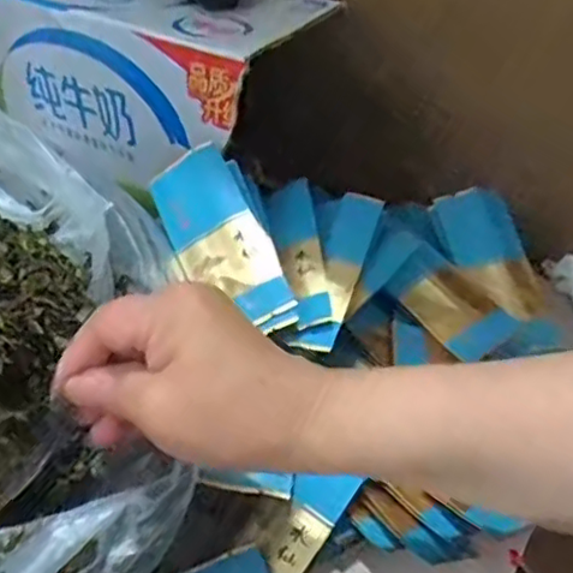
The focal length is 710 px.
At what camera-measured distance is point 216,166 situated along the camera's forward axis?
463 mm

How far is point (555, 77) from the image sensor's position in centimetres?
47.8

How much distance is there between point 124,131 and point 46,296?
22.0 centimetres

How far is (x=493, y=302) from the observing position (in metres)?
0.500

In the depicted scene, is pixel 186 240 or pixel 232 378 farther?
pixel 186 240

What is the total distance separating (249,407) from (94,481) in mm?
124

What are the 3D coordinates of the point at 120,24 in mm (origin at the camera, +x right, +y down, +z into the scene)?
(-109, -171, 460)

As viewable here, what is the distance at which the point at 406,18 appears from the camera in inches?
22.94

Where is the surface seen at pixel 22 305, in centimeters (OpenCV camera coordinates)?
(-12.8, 0.9, 33.6)

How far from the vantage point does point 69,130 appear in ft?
1.880

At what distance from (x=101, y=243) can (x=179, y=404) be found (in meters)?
0.148

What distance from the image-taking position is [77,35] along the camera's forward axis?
496mm

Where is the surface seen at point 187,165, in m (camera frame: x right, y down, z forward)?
(-0.066, -0.080, 0.469)

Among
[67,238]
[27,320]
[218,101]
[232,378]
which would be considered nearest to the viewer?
[232,378]

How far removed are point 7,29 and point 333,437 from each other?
45.2cm

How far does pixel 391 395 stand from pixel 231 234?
198 millimetres

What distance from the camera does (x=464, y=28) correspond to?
0.530 metres

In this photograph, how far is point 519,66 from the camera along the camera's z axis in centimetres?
50.2

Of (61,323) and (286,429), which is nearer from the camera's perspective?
(286,429)

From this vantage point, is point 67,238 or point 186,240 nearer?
point 67,238

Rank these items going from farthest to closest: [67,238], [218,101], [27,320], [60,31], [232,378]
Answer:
[60,31] → [218,101] → [67,238] → [27,320] → [232,378]

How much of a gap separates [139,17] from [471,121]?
0.914 ft

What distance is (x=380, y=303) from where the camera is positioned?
1.606 ft
